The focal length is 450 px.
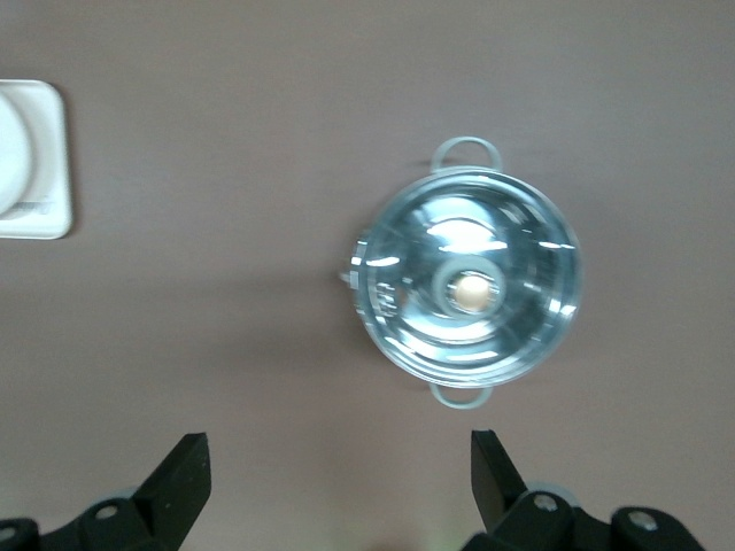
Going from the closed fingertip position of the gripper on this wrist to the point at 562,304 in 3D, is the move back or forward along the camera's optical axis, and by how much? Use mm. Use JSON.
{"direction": "forward", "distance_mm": 328}

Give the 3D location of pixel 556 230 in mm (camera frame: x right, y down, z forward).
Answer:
(204, -52, 485)

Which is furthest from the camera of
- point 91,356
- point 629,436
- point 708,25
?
point 91,356

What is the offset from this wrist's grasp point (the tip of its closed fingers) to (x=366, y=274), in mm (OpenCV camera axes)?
(7, -63, 347)

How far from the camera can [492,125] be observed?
58.0 cm

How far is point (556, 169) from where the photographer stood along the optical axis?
582 mm

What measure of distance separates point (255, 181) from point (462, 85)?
0.31m

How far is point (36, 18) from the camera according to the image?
0.61m

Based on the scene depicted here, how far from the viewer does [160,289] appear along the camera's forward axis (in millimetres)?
657

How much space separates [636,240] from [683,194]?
3.17 inches

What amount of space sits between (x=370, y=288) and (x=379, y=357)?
0.17m

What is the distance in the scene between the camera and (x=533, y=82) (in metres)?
0.57

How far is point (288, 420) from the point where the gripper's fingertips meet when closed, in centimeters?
54.6

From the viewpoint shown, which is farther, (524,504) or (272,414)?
(272,414)

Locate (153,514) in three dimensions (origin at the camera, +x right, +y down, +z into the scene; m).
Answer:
(-0.056, 0.061, 0.113)

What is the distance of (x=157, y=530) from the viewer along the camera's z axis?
114 millimetres

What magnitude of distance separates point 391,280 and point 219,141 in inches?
12.13

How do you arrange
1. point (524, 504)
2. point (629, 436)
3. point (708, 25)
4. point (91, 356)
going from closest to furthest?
point (524, 504) → point (708, 25) → point (629, 436) → point (91, 356)

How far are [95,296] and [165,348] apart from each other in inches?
5.17

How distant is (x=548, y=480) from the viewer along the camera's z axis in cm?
65.3

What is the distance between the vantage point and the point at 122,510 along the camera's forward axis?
0.10m

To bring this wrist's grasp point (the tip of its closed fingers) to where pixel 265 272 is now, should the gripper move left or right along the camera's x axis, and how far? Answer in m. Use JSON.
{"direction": "left", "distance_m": 0.139}

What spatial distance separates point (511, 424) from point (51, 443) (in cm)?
73.0

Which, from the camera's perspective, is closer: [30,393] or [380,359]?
[380,359]

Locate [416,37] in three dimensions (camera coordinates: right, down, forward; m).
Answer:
(0.059, -0.310, 0.570)

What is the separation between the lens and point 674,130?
1.843 feet

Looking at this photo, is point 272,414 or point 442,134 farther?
point 272,414
